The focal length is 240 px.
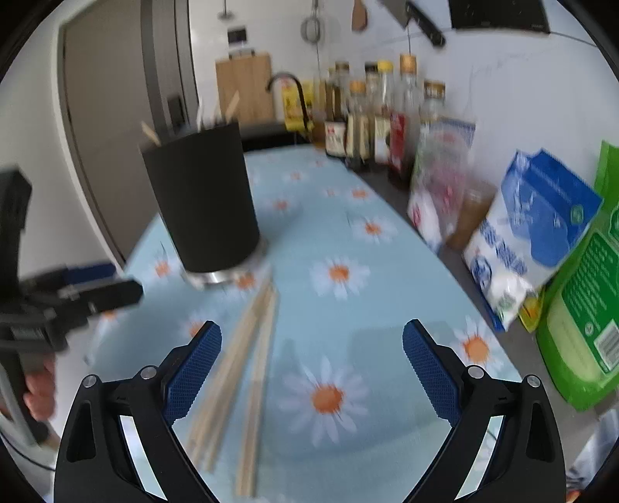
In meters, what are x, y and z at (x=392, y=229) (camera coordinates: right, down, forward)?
(0.114, -0.038, 0.309)

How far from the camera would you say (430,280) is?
0.758 ft

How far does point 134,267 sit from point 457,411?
39.4 centimetres

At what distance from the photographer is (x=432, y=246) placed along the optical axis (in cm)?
26.4

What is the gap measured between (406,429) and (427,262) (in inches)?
7.28

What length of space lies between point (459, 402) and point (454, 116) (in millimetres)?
388

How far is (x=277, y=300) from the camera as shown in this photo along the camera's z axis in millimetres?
232

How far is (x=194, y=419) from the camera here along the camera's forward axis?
137 mm

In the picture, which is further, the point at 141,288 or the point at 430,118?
the point at 430,118

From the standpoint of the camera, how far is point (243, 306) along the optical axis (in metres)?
0.23

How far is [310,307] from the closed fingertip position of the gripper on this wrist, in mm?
93

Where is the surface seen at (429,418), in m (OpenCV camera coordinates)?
(0.087, 0.117, 0.127)

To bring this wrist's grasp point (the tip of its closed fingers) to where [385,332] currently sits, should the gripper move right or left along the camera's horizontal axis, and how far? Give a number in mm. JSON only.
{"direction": "right", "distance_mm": 65}

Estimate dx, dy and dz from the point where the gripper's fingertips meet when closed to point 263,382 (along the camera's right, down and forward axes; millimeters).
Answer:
(-36, 61, 36)

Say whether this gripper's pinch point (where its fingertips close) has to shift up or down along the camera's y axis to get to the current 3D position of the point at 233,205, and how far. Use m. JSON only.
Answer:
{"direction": "up", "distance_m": 0.087}

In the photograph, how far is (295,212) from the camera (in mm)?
364

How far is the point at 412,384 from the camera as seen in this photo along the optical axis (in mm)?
152

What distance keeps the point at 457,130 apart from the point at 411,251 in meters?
0.16

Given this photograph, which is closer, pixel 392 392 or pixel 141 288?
pixel 141 288

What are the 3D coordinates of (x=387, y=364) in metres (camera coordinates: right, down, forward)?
(0.062, 0.085, 0.169)

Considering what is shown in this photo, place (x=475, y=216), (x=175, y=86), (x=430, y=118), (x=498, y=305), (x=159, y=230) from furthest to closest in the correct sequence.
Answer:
(x=175, y=86) → (x=159, y=230) → (x=430, y=118) → (x=475, y=216) → (x=498, y=305)

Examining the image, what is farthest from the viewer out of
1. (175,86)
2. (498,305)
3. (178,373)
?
(175,86)

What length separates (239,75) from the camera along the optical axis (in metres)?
0.84

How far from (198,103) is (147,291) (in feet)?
3.54

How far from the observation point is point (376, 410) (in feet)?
0.46

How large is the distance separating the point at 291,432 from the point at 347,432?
0.04 m

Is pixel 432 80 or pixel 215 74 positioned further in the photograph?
pixel 215 74
